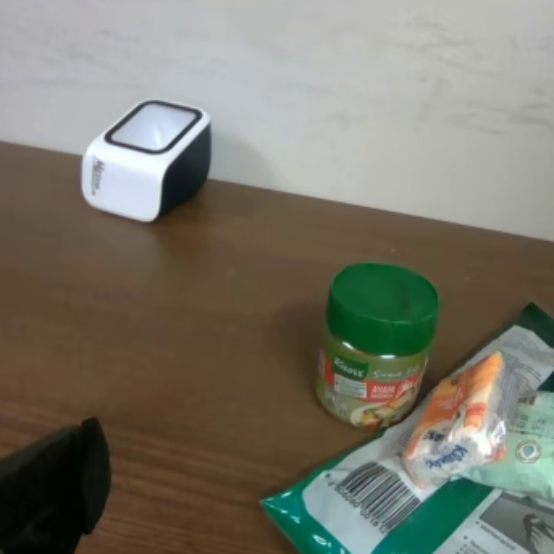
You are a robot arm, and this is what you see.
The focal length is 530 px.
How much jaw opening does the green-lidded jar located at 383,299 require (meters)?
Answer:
0.060 m
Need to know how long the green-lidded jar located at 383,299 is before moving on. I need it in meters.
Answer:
0.098 m
